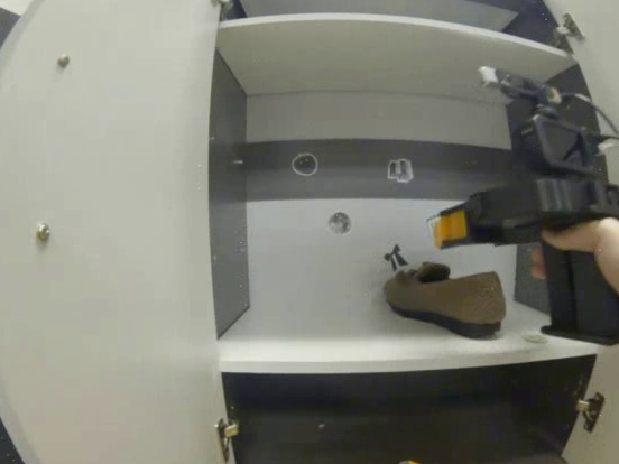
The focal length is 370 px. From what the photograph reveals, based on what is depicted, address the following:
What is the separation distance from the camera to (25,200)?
0.113 m

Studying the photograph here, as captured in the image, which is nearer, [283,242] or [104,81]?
[104,81]

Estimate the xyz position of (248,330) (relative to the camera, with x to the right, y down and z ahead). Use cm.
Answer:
(-7.5, 13.4, 41.5)

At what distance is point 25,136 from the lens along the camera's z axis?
0.365 ft

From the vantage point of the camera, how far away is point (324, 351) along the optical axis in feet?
1.109

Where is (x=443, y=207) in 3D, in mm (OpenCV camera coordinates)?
(219, -51, 562)

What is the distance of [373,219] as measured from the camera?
0.556 meters

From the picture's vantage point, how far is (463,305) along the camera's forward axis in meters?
0.368

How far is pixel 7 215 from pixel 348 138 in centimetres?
52.4

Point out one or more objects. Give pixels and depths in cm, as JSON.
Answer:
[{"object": "shoe cabinet", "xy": [387, 55], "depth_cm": 45.4}]

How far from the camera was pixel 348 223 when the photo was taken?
21.81 inches

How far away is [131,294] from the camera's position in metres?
0.195

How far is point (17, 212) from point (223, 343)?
30.1 centimetres

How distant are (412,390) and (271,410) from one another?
0.244 meters

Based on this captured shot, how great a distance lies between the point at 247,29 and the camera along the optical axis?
15.07 inches

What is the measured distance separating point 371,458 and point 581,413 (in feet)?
1.003

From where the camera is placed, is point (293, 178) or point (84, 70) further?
point (293, 178)

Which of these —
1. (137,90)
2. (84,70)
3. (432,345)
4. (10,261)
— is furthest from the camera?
(432,345)
